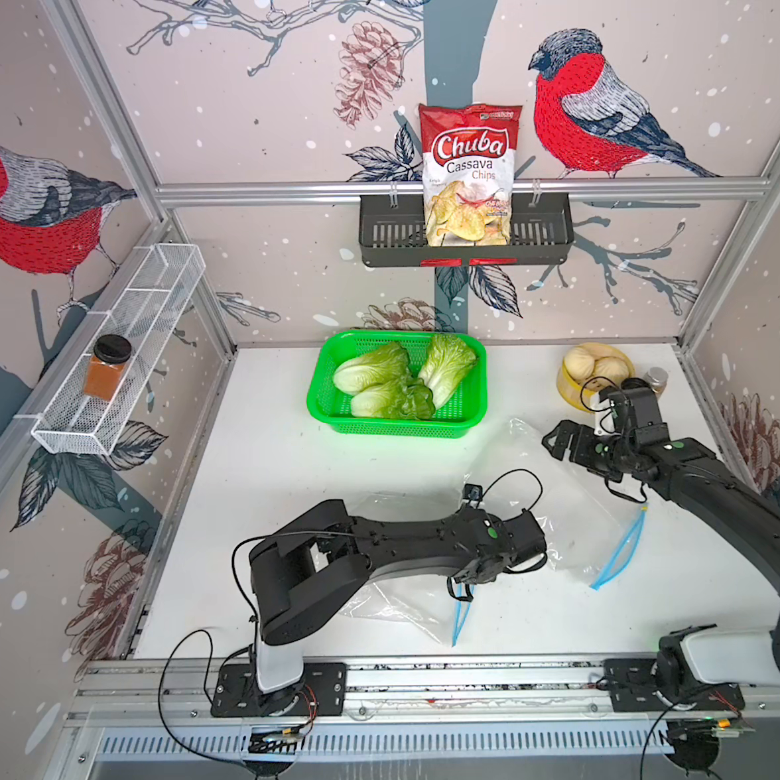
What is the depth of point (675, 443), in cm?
64.2
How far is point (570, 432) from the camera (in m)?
0.80
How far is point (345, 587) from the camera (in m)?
0.45
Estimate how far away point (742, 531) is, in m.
0.51
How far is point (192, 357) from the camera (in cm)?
113.6
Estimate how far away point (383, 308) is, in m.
1.22
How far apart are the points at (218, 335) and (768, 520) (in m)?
1.17
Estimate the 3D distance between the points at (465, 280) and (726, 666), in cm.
87.8
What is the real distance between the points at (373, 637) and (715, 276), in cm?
105.0
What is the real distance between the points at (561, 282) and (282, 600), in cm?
96.9
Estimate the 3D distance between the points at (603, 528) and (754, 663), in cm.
41.2
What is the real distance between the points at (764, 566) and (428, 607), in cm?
52.8
